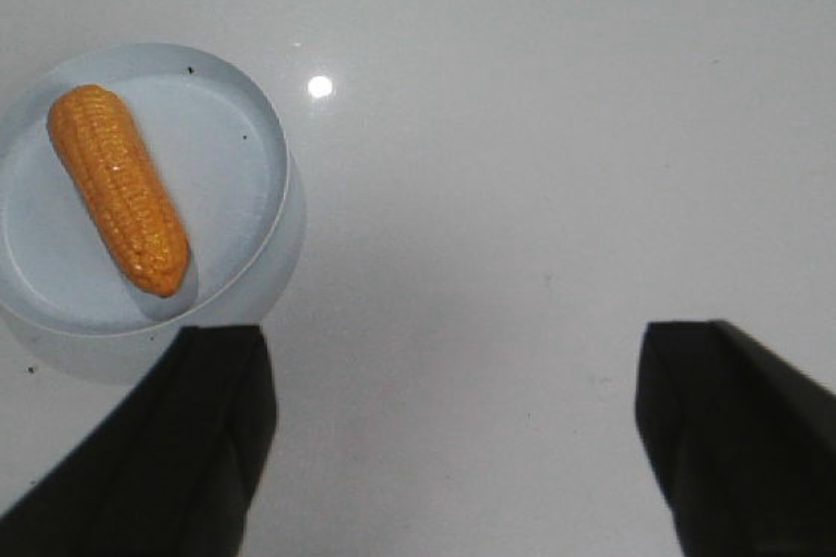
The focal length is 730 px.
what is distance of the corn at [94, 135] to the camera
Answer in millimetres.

It's 407mm away.

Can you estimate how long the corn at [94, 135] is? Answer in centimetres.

It measures roughly 13.0cm.

